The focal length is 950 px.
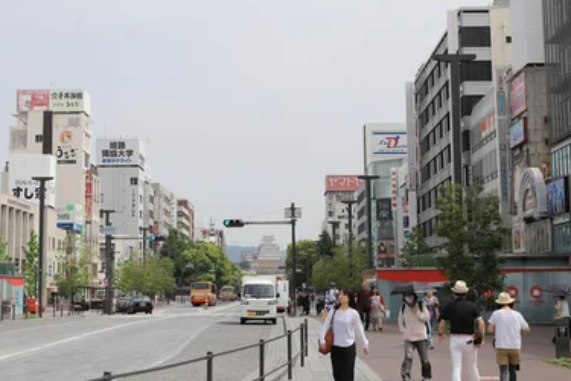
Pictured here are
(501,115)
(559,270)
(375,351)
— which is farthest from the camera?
(501,115)

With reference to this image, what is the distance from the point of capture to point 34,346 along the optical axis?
2878 centimetres

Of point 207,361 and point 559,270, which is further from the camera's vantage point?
point 559,270

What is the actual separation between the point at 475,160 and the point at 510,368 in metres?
63.6

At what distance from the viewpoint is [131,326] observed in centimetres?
4409

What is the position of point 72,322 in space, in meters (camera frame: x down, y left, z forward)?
(7.27, 11.77, 52.36)

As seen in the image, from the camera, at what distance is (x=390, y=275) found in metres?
48.6

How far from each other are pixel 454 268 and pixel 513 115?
97.9 ft

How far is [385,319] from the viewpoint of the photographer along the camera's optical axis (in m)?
50.8

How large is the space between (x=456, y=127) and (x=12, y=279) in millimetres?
35633

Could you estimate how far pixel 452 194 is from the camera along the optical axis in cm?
3943

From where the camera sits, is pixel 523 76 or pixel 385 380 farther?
pixel 523 76

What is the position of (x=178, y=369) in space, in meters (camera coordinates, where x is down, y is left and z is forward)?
(2.13, 1.27, 11.35)

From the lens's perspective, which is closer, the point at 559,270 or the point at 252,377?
the point at 252,377

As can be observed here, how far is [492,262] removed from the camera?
121 ft

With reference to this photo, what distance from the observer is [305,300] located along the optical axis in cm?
6413

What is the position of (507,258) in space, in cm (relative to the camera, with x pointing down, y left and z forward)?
(315, -1035, 4485)

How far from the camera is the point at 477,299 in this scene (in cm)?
3689

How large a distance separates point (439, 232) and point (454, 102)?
17.9 metres

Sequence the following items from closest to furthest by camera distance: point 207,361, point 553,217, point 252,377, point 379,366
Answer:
point 207,361
point 252,377
point 379,366
point 553,217

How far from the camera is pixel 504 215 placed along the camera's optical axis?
68.0 m

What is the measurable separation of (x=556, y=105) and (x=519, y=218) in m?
9.47

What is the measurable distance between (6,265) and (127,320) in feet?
26.4
